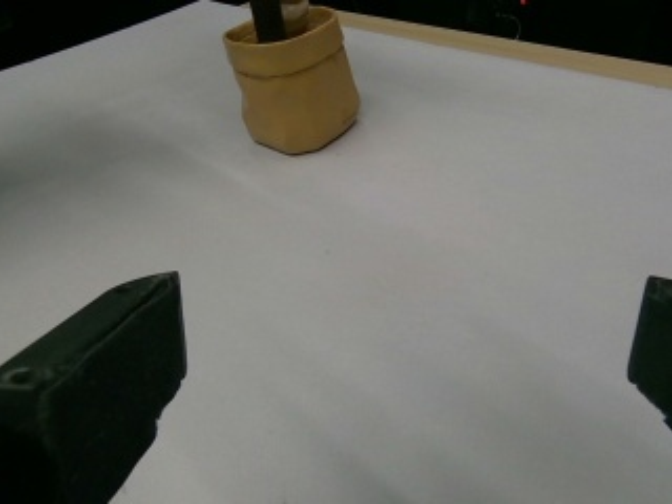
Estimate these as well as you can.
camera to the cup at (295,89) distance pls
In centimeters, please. Approximately 29.1 centimeters.
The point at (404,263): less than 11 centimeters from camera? no
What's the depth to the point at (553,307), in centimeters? 19.7 centimeters from the camera.
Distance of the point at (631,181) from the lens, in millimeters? The depth is 249 millimeters.
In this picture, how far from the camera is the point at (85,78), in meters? Approximately 0.499 meters.
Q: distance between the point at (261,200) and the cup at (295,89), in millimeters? Estimated: 74 millimeters.
